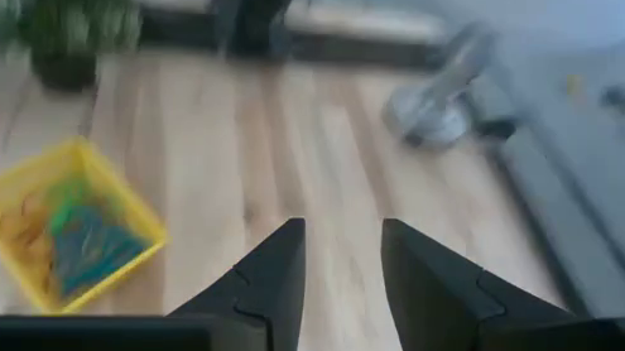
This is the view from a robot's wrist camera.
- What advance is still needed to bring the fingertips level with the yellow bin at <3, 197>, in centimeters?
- roughly 25.3cm
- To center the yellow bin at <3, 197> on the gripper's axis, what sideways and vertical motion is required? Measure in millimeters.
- left: 299mm, down: 110mm
